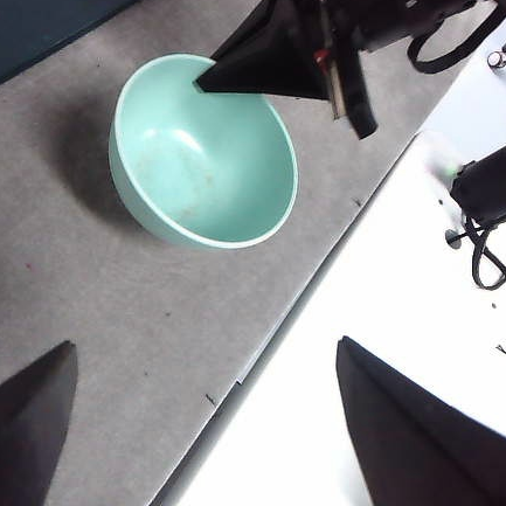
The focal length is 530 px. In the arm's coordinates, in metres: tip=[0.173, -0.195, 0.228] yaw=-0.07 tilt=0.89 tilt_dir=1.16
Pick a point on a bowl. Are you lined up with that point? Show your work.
Bowl: pixel (206, 167)
Where the gripper would land, going straight down: (70, 437)
Offset right in the image ≈ 0.069 m
Offset up in the image ≈ 0.176 m
Image right, in the arm's axes = (cos(yaw), sin(yaw)) = (cos(-0.07), sin(-0.07)) = (0.998, -0.070)
Image up, in the arm's axes = (-sin(yaw), cos(yaw)) = (0.070, 0.998)
Move = offset right · image right + offset up · image up = 0.069 · (0.998, -0.070) + 0.176 · (0.070, 0.998) = (0.081, 0.171) m
Goal = tip + move = (0.173, -0.195) + (0.081, 0.171) = (0.254, -0.024) m
Length of the move = √(0.081² + 0.171²) = 0.189 m
Lined up (within 0.02 m)? 0.189 ≥ 0.02, so no
